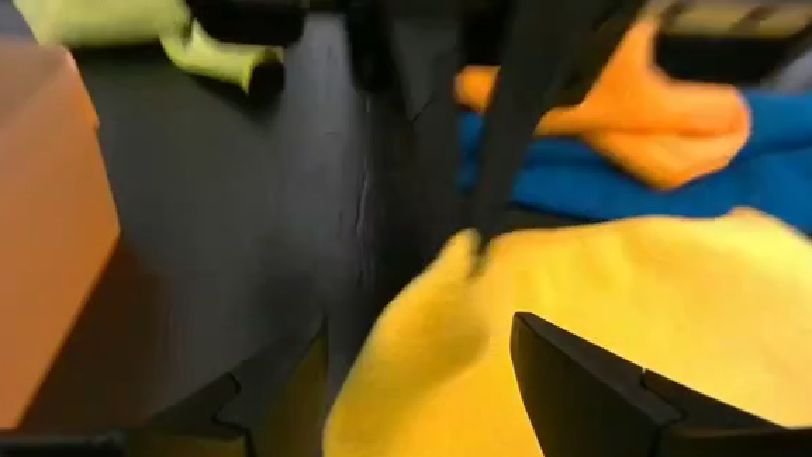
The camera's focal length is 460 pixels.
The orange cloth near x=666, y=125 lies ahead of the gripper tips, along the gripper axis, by 0.128 m.
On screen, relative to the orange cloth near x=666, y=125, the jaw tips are lower.
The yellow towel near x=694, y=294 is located 0.123 m from the end effector's fingertips.
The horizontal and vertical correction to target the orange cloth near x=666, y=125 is 0.126 m right and 0.041 m up.
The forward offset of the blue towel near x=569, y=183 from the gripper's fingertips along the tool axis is 0.117 m.
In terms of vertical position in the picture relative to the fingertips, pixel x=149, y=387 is further down.
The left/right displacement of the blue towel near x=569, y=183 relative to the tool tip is 0.078 m right.
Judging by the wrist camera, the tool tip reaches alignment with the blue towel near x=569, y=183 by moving up.
